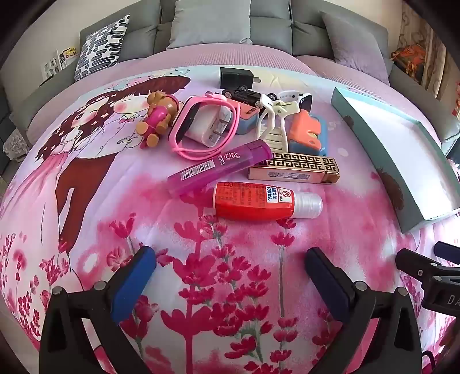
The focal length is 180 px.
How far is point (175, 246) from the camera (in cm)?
10.7
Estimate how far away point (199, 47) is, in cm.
51.8
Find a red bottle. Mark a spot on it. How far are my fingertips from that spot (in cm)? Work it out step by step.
Where the fingertips would meet: at (228, 244), depth ≈ 13.1 cm
Red bottle: at (258, 201), depth ≈ 10.8 cm
Ahead = object depth - fingertip depth = 10.8 - 13.1 = -2.3 cm
Right of the fingertips ≈ 1.8 cm
Down from the fingertips ≈ -3.3 cm
Distance = √(ahead² + right² + down²) = √((-2.3)² + 1.8² + (-3.3)²) = 4.4 cm
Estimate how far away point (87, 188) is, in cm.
13.3
